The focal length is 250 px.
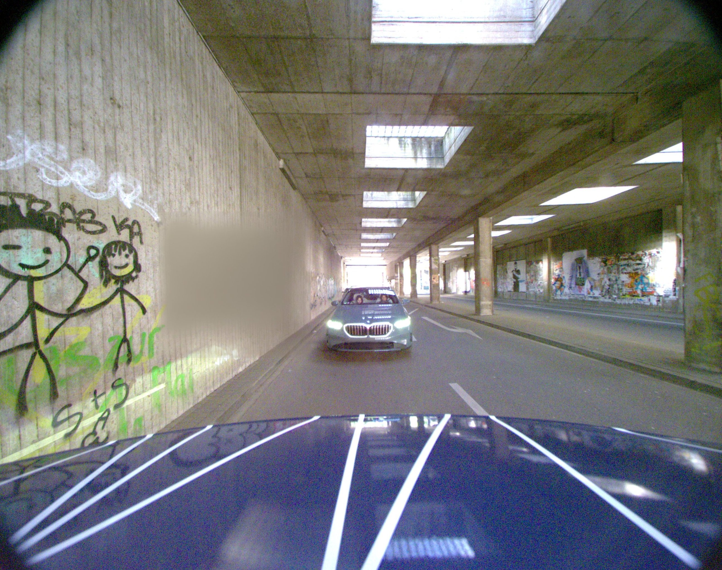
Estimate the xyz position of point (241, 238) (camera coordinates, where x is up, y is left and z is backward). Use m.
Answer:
(0.88, 2.18, -4.58)

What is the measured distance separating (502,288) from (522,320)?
1503cm

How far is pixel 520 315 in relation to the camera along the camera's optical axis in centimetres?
1179

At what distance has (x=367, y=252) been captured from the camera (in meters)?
26.1

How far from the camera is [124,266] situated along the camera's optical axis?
2326mm

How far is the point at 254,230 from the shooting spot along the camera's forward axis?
5213 millimetres

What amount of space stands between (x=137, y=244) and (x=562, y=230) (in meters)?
20.7

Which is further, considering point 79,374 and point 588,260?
point 588,260

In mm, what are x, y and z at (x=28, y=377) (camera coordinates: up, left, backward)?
(-574, 2139, -1626)

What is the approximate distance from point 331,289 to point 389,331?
14289 mm

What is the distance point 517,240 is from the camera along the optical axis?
2082cm

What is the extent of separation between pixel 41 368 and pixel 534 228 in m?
19.5

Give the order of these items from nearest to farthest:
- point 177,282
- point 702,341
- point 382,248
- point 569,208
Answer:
point 177,282, point 702,341, point 569,208, point 382,248

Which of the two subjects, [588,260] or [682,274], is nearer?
[682,274]

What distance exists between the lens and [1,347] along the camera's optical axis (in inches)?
58.5

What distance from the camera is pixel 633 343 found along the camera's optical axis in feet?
20.6

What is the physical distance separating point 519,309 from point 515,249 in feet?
31.0

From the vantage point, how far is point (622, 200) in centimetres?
1060

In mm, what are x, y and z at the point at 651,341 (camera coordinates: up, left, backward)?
(-1385, -7407, -6496)

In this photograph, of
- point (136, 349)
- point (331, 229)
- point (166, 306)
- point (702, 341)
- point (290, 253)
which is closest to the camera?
point (136, 349)

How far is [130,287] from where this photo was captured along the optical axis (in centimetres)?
238

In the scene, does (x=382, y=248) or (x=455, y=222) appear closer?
(x=455, y=222)

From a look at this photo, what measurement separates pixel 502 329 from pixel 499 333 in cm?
29
